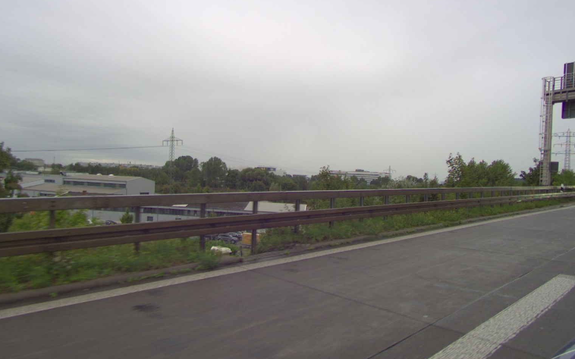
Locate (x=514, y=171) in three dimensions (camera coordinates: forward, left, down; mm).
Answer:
(77613, -43943, -1611)

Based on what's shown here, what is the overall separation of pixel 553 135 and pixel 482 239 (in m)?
28.1

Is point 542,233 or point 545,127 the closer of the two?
point 542,233

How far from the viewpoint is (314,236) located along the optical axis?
883 centimetres

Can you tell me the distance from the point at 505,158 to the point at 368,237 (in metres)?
80.9

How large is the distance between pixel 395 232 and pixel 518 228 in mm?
4217

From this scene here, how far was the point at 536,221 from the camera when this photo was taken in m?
13.9

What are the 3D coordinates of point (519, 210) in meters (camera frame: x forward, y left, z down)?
(17.80, -10.29, 1.34)

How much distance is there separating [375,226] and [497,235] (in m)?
3.20

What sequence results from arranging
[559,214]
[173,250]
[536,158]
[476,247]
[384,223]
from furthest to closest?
[173,250] → [536,158] → [559,214] → [384,223] → [476,247]

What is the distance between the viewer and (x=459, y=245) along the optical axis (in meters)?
8.70

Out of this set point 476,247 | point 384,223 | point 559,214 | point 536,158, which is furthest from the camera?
point 536,158

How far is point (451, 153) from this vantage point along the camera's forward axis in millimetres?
27767

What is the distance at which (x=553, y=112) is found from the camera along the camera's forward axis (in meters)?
31.5

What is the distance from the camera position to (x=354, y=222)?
10.3 metres

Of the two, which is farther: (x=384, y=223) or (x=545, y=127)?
(x=545, y=127)

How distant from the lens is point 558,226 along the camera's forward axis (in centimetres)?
1249

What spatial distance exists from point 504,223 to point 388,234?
5.51 metres

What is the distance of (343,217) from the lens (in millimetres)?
9648

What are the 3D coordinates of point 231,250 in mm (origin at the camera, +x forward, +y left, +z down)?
(48947, 7447, 8921)

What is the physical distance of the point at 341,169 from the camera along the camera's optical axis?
977 inches

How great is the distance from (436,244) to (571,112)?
3101 centimetres

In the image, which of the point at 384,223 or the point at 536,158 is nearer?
the point at 384,223
